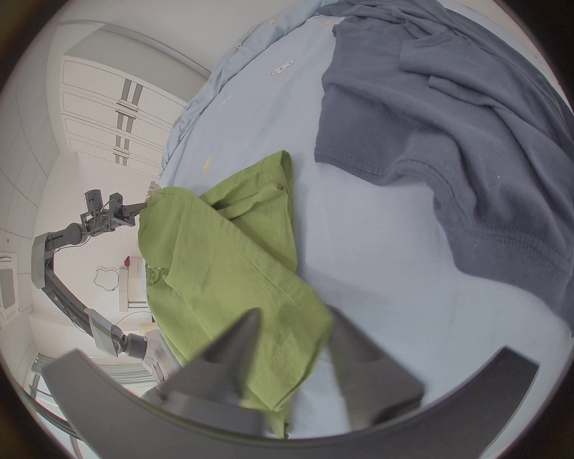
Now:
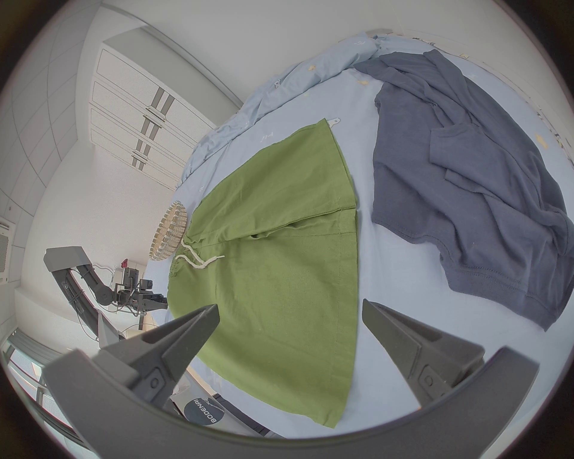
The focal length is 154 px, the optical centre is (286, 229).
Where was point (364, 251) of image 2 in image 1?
[307, 208]
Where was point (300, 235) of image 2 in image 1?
[234, 198]
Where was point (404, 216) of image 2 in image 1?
[363, 143]
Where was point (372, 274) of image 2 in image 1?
[319, 242]
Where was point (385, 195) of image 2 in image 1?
[333, 120]
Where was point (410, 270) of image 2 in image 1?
[381, 234]
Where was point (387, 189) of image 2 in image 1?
[337, 112]
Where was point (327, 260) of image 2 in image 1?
[259, 226]
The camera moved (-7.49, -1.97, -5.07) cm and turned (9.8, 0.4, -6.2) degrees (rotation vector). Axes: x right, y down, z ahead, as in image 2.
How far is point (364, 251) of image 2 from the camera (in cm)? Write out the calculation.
Same point in image 1: (307, 208)
Lens distortion: too large to triangulate
Depth ≈ 16.6 cm
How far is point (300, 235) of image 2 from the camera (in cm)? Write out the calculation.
Same point in image 1: (234, 198)
Lens distortion: small
Without the rotation = (234, 198) rotated by (-9.8, -0.4, 6.2) degrees = (236, 219)
Disparity in x = 236 - 300 = -64 px
Pixels from centre = 236 - 286 = -50 px
Depth = (focal length × move right - pixels from centre × move ahead) / disparity = (154 × (-7.49) - (-50) × (-5.07)) / (-64) = (-1153.46 - 253.5) / (-64) = -1406.96 / (-64) = 22.0 cm
